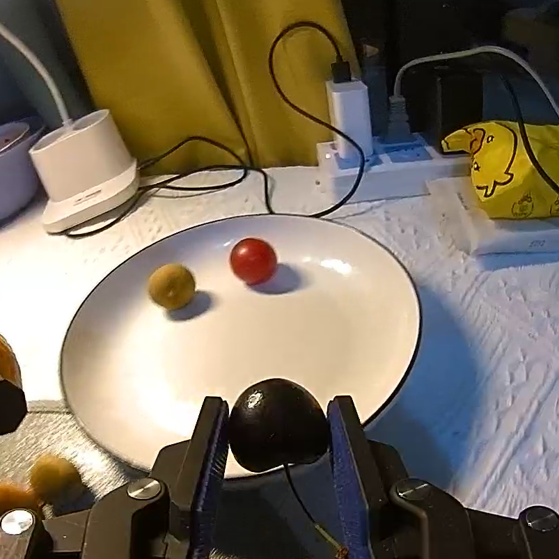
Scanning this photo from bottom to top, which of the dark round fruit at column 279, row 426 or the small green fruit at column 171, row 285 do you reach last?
the small green fruit
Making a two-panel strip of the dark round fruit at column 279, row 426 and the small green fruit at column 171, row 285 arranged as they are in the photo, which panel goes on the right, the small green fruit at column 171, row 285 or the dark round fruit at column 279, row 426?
the dark round fruit
